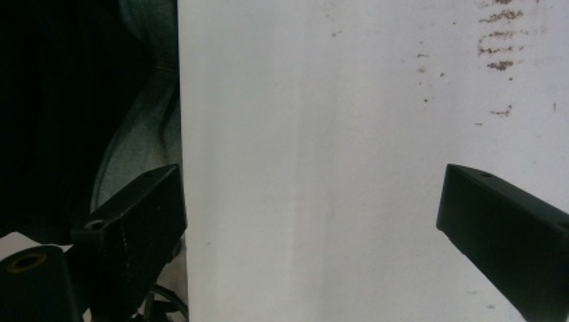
Where along the depth axis is the white table cover seen at <321, 134>, counting from the camera, in mm? -> Approximately 221 millimeters.
please estimate depth for point <321, 169>
Report lengths in mm. -> Approximately 223 millimeters.
What is the depth value of point <447, 81>, in mm? -> Approximately 210 millimeters.
What's the camera's distance to point <222, 78>, in mm? -> Approximately 225 millimeters.
What's the distance to point <348, 282> from the camera position, in mm? -> Approximately 227 millimeters.
